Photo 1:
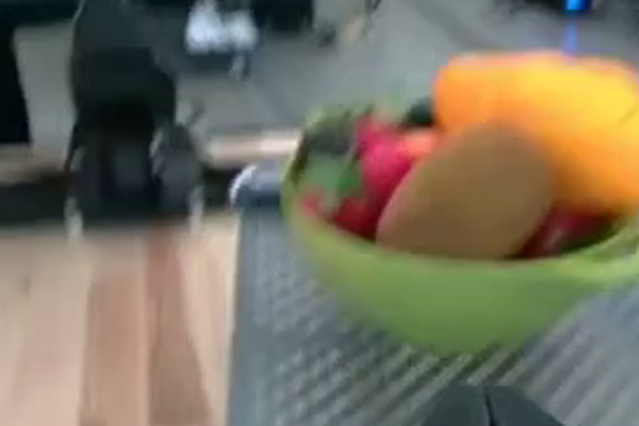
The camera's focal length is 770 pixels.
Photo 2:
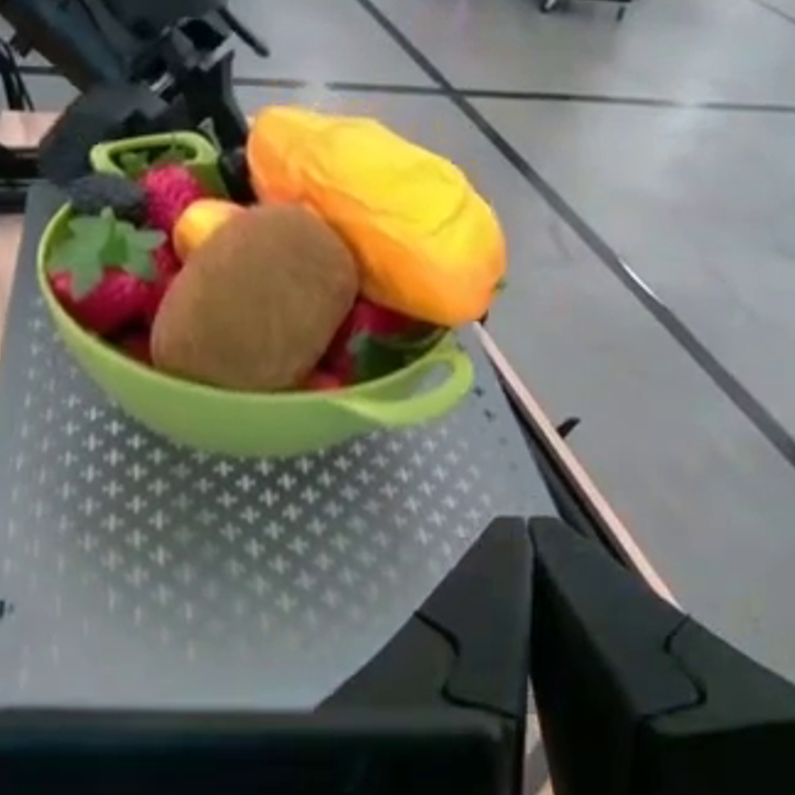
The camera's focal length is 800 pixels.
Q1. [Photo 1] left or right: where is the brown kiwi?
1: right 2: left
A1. 1

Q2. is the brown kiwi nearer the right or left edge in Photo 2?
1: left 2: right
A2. 1

